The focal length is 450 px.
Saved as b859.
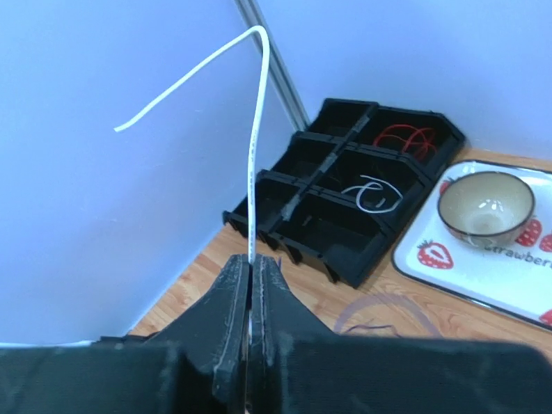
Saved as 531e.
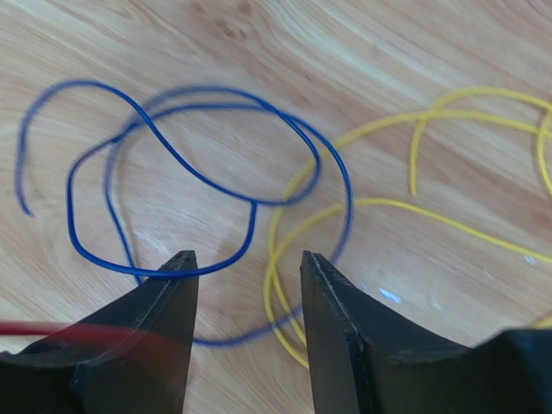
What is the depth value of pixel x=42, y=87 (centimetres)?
17.8 cm.

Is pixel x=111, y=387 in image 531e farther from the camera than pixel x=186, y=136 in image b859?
Nope.

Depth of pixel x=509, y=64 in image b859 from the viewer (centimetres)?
68.8 cm.

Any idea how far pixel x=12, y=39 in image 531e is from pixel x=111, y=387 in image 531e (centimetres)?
17.4 cm.

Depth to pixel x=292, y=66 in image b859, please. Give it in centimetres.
102.0 cm.

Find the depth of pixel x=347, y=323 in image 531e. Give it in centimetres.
8.8 cm.

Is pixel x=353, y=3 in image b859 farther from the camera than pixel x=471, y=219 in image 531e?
Yep.

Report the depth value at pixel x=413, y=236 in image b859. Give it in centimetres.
74.8 cm.

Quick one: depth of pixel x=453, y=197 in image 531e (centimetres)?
17.4 cm.

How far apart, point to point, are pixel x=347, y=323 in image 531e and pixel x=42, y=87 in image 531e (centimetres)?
15.9 cm.

